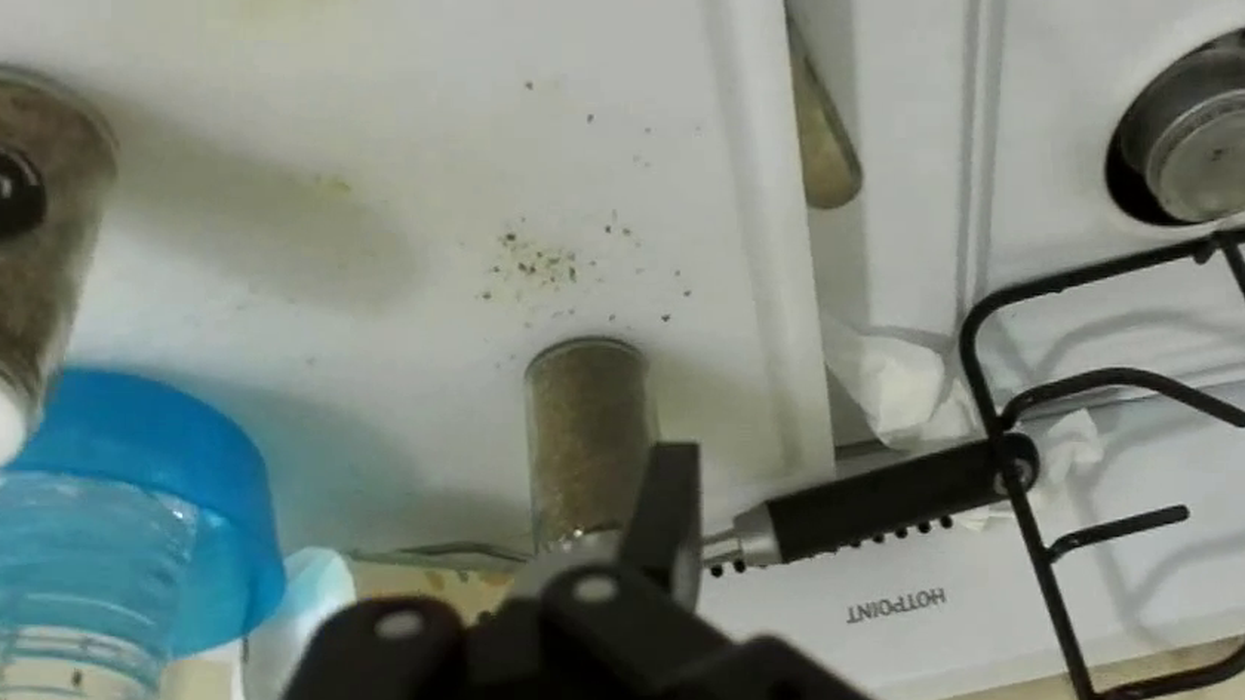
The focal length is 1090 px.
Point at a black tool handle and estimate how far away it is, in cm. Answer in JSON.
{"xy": [870, 506], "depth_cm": 45.0}
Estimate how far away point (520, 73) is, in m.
0.280
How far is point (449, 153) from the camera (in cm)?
29.5
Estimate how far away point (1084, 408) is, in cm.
49.1
